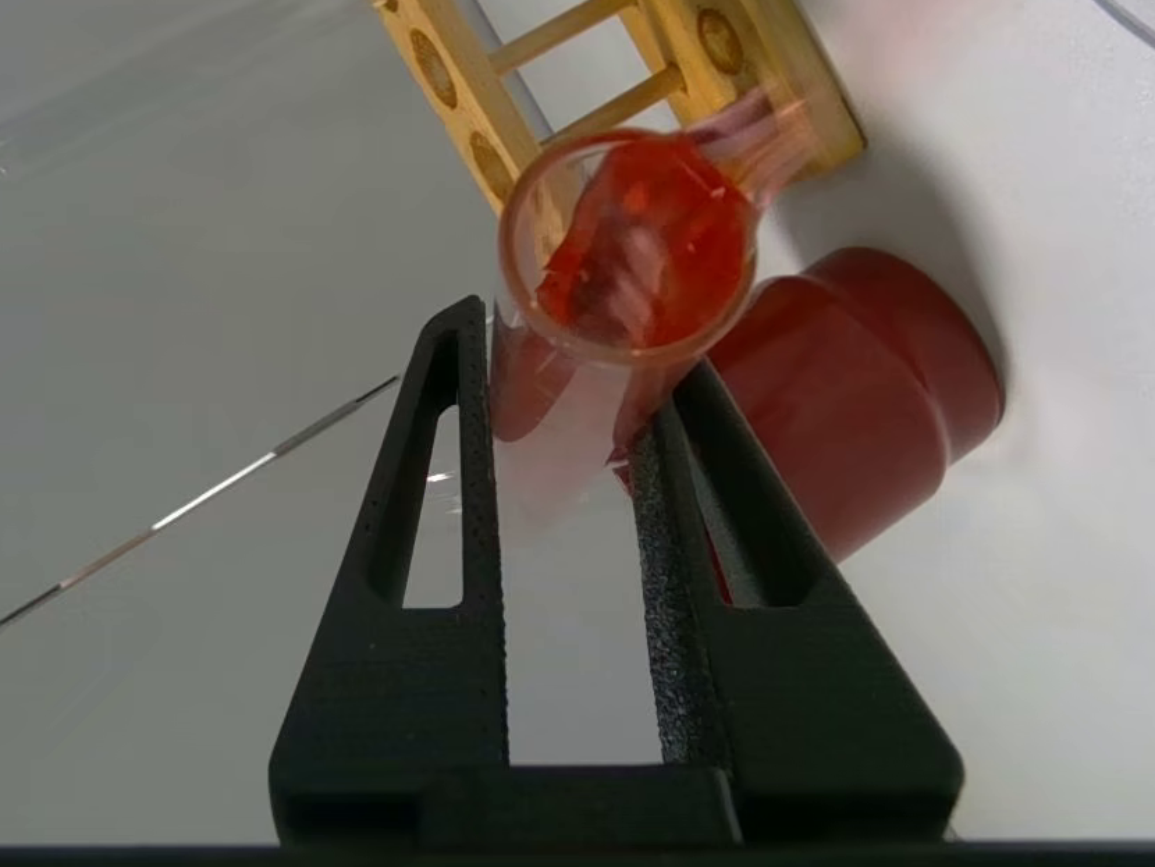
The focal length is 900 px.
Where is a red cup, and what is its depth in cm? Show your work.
Position in the image: (852, 361)
Opposite edges: (792, 277), (934, 491)
Apparent size = √((934 - 792)² + (491 - 277)²) = 257 px
Real size ≈ 6.9 cm
Distance from the camera = focal length × real size / apparent size = 900 × 6.9 / 257 = 24.2 cm
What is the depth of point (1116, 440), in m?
0.214
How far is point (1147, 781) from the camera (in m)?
0.288
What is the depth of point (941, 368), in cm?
23.3
